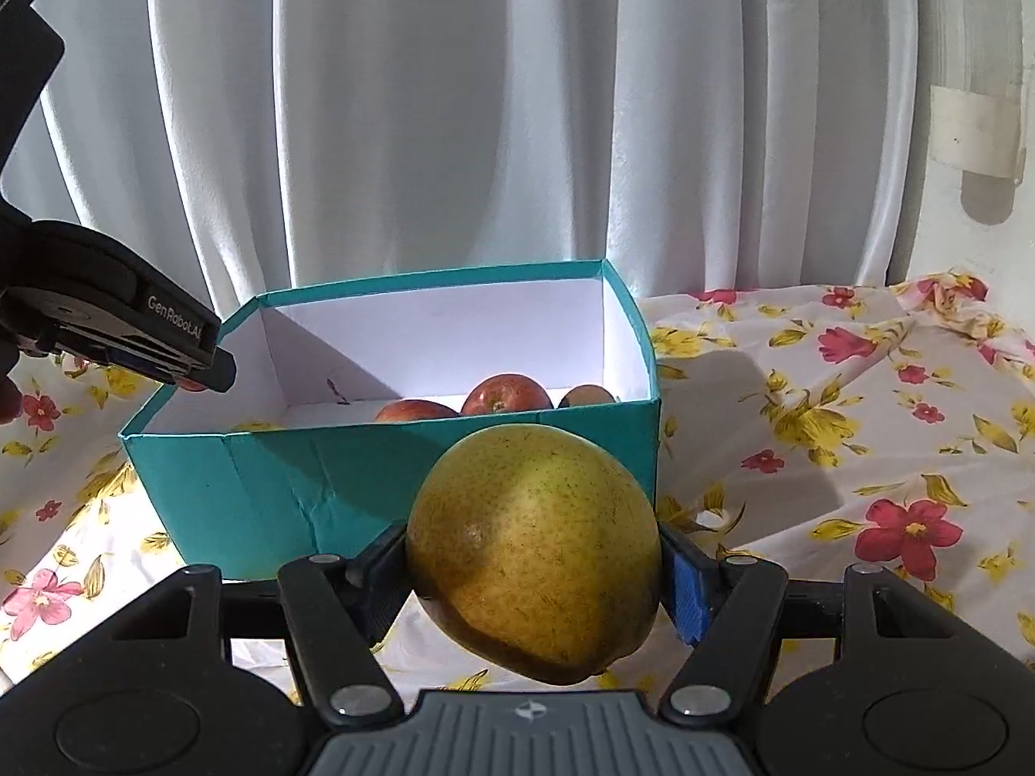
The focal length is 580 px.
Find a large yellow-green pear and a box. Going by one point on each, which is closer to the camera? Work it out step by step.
Large yellow-green pear: at (536, 551), depth ≈ 10.1 cm
Box: at (308, 485), depth ≈ 26.4 cm
Depths: 10.1 < 26.4
Closer: large yellow-green pear
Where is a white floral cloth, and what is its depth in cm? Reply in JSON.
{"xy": [871, 462], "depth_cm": 35.4}
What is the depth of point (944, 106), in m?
0.392
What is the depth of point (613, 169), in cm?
56.7
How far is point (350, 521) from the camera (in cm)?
27.7
